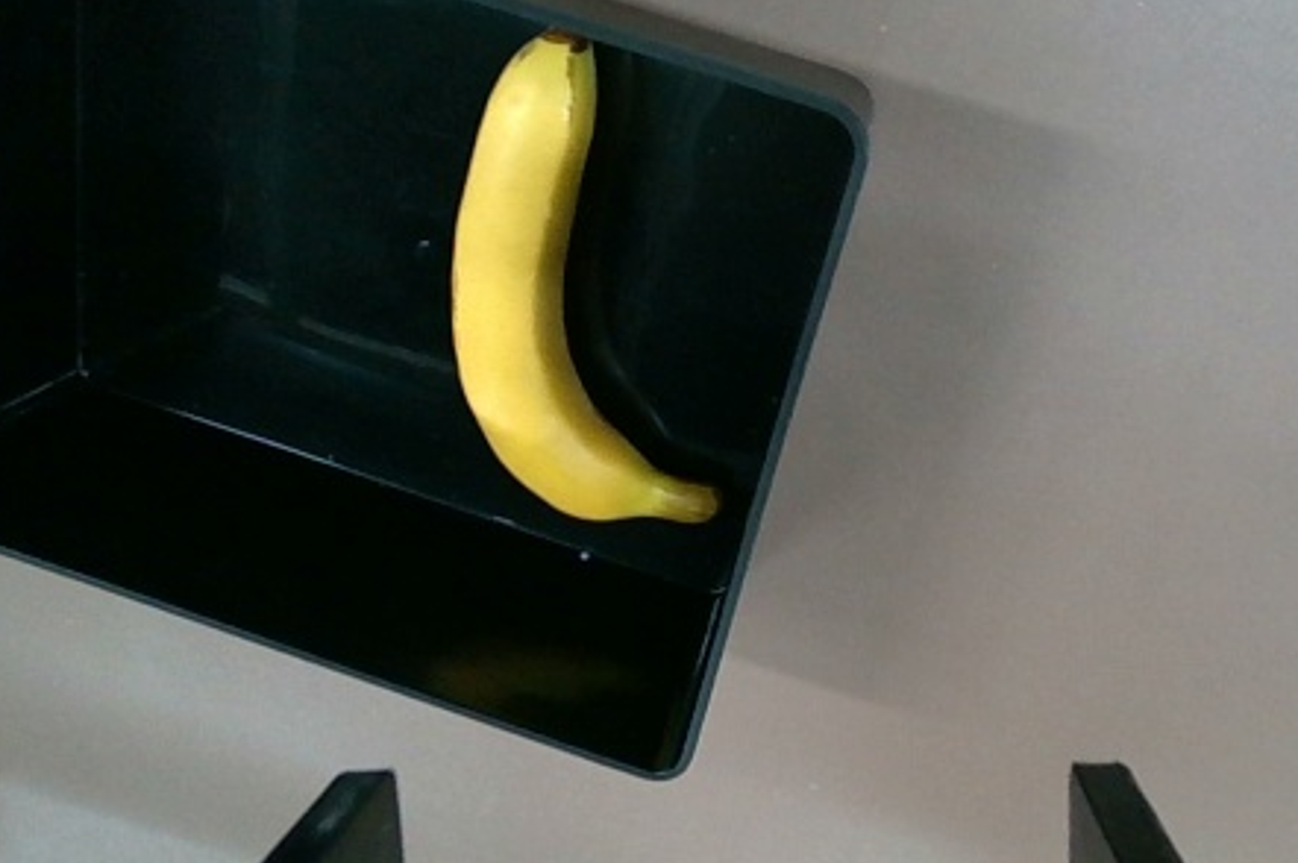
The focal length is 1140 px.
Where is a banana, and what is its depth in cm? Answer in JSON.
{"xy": [527, 397], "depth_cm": 41.4}
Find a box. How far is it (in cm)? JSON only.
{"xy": [174, 104], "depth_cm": 43.5}
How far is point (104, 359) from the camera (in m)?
0.486
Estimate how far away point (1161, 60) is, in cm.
37.0
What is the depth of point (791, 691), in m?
0.490
